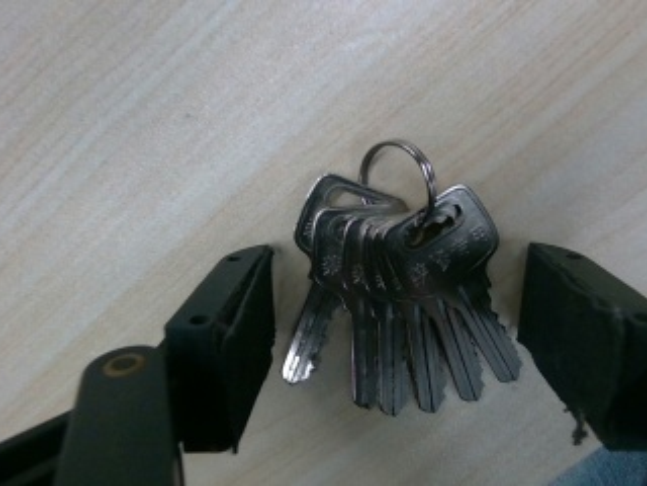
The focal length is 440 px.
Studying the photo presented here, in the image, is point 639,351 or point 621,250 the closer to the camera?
point 639,351

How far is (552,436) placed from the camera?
111mm

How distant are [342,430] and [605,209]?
0.087 m

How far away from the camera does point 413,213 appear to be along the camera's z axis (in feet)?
0.335

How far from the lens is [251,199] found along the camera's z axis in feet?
0.354

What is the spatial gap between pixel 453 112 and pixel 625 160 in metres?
0.043

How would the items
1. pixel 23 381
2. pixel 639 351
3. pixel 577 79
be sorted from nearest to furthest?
pixel 639 351 < pixel 577 79 < pixel 23 381

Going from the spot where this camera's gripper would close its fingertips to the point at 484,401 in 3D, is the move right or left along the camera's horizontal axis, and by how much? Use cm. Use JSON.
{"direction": "right", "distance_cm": 2.2}

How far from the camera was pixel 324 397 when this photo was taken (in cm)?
11.5

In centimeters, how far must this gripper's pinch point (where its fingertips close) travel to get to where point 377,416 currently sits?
3.8

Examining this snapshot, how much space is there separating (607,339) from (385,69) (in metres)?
0.072

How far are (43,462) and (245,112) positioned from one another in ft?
0.249

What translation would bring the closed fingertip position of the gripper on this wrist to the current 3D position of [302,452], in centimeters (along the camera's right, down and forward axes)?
(-2.6, 4.9, 0.6)

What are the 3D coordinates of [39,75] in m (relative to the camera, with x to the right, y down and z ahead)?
(-0.066, -0.039, 0.108)

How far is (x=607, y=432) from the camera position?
6.5 cm

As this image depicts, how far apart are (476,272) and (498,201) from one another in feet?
0.061

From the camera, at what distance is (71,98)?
0.355ft

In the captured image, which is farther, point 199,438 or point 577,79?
point 577,79

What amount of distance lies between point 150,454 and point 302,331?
5.9cm

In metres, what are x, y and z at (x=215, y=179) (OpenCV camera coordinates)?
(-0.026, -0.015, 0.108)

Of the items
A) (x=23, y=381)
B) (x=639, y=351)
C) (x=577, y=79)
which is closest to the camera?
(x=639, y=351)

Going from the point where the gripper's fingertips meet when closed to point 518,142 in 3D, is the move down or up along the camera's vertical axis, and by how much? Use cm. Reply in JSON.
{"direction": "up", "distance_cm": 3.1}

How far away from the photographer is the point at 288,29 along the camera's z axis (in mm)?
100

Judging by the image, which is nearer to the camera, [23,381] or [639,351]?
[639,351]

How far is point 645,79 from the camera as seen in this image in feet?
0.307

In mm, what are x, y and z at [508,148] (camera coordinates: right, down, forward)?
(43, -22, 99)

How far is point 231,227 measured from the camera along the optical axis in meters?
0.110
